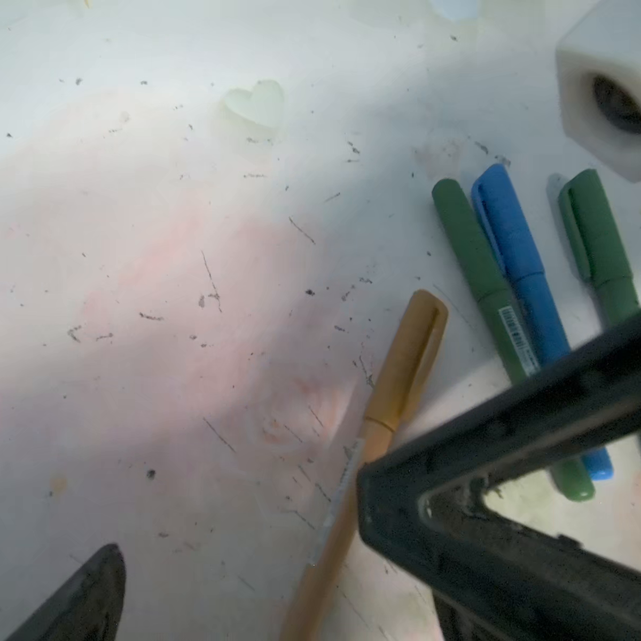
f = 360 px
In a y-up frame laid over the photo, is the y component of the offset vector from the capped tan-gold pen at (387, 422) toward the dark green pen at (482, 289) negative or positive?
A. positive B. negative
A
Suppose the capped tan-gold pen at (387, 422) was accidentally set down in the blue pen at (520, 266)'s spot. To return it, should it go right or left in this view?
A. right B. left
B
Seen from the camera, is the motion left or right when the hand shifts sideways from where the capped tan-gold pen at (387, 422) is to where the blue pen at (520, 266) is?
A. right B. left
A
